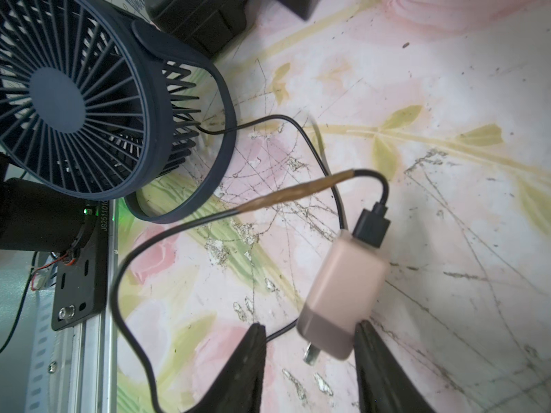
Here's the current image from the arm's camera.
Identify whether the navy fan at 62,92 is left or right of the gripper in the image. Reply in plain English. Confirmed: left.
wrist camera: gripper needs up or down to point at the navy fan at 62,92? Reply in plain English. Move the hand up.
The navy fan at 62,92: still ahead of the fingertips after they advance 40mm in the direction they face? yes
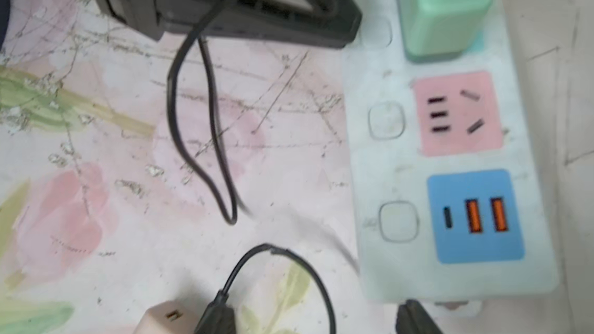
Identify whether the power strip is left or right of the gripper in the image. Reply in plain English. Confirmed: right.
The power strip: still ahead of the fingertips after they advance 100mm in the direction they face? no
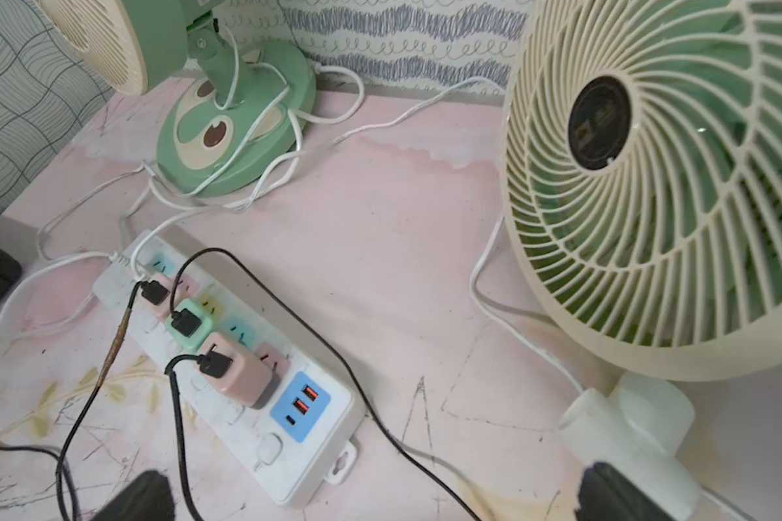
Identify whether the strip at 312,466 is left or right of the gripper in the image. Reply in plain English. Confirmed: left.
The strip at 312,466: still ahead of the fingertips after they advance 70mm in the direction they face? yes
